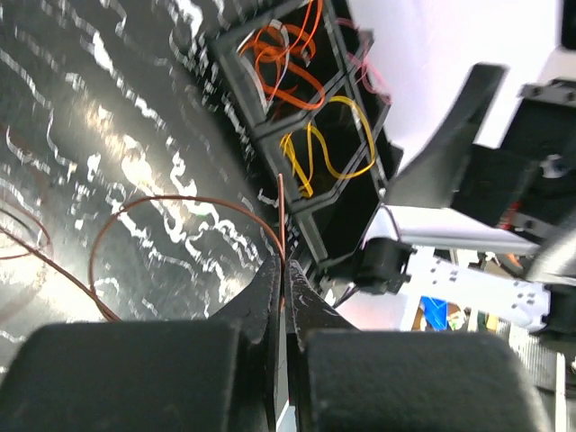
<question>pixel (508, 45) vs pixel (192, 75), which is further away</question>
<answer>Pixel (508, 45)</answer>
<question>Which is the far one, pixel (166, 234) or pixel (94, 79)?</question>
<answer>Pixel (166, 234)</answer>
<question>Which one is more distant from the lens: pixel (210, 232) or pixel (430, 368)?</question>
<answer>Pixel (210, 232)</answer>
